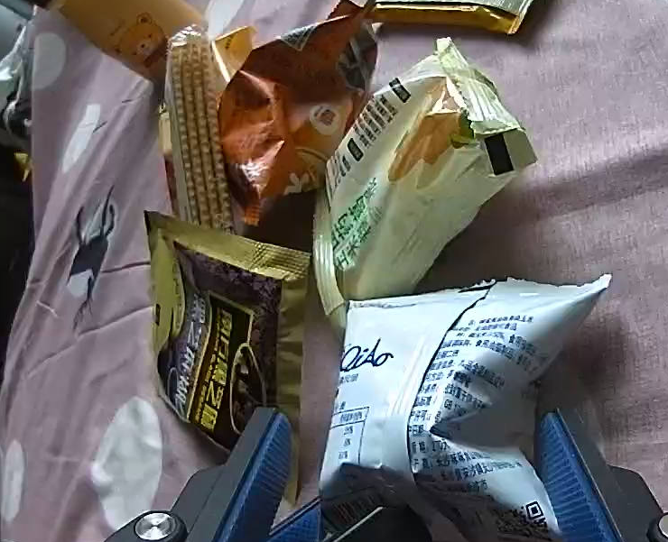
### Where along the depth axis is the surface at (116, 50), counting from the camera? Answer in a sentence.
The z-distance from the camera to the surface at (116, 50) is 37.0 cm.

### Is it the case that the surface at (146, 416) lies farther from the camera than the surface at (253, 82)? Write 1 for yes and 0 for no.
1

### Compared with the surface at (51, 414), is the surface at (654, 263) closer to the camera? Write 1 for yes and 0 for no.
1

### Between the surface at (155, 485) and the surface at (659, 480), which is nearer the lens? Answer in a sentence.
Between the surface at (659, 480) and the surface at (155, 485), the one closer to the camera is the surface at (659, 480).

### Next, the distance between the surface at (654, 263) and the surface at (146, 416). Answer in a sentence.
The 3D distance between the surface at (654, 263) and the surface at (146, 416) comes to 23.7 cm.

